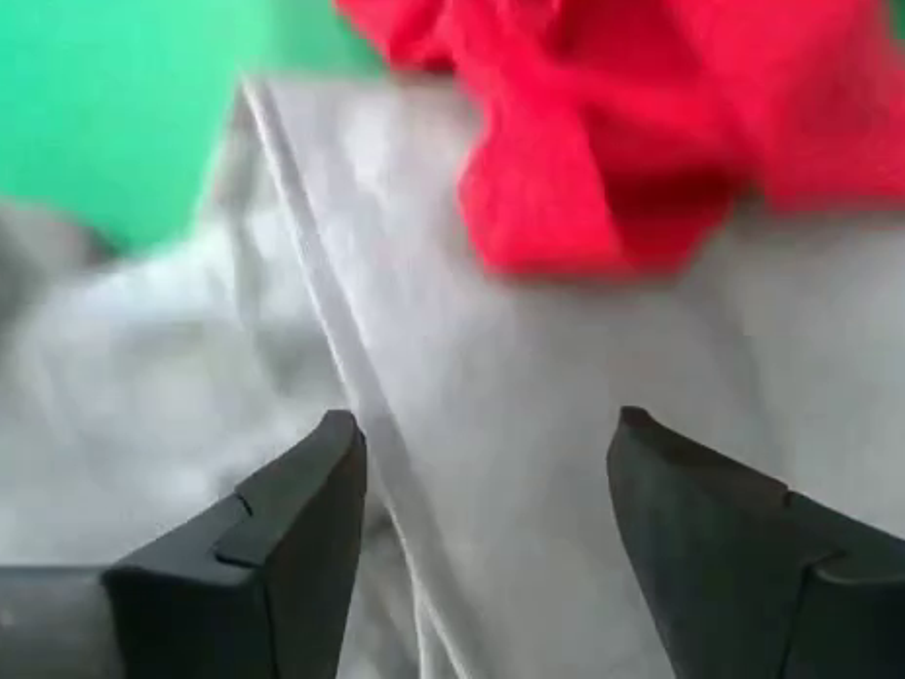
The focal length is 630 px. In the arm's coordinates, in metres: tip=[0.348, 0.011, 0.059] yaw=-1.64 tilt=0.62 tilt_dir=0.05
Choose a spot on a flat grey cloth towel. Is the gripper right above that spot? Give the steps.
Flat grey cloth towel: at (441, 463)
Going straight down, the gripper lands at: (485, 455)
Gap right in the image ≈ -0.009 m
Gap up in the image ≈ -0.002 m
Image right, in the arm's axes = (cos(yaw), sin(yaw)) = (cos(-1.64), sin(-1.64)) = (-0.069, -0.998)
Image up, in the arm's axes = (-sin(yaw), cos(yaw)) = (0.998, -0.069)
Move = gap right · image right + gap up · image up = -0.009 · (-0.069, -0.998) + (-0.002) · (0.998, -0.069) = (-0.001, 0.009) m
New position = tip + move = (0.348, 0.011) + (-0.001, 0.009) = (0.347, 0.020) m
Length of the move = √((-0.001)² + 0.009²) = 0.009 m
Lined up (within 0.02 m)? 0.009 < 0.02, so yes
